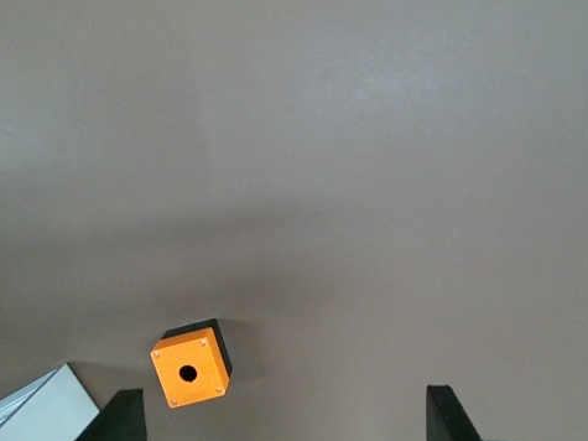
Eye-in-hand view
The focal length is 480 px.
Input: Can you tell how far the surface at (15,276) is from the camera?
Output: about 632 mm
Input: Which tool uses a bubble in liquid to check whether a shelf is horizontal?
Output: A spirit level
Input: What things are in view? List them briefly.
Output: orange and black block, white angular object, two dark gripper fingertips
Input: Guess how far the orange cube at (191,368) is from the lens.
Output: about 594 mm
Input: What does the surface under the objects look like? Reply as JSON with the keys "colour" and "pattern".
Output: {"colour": "grey-brown", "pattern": "plain"}
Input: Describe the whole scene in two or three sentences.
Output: A small orange and black block with a round dark hole in its face sits on a plain grey-brown surface. A white, flat-sided object pokes in at the lower left corner, and two dark gripper fingertips show along the bottom edge. Most of the surface is empty, with soft shadows across it.
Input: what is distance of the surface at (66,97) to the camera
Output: about 589 mm
